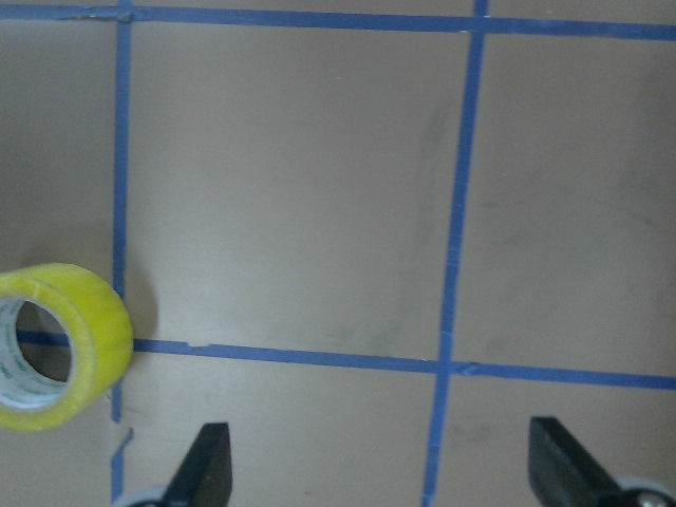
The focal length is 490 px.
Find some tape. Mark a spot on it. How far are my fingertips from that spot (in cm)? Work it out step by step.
Where the fingertips would meet: at (376, 430), depth ≈ 16.0 cm
Tape: at (36, 401), depth ≈ 35.1 cm
Ahead = object depth − fingertip depth = 35.1 − 16.0 = 19.1 cm
Right of the fingertips ≈ -23.0 cm
Down from the fingertips ≈ 4.9 cm
Distance = √(ahead² + right² + down²) = √(19.1² + (-23.0)² + 4.9²) = 30.3 cm
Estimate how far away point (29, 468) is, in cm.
39.4
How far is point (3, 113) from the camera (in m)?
0.354
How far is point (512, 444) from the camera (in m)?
0.365
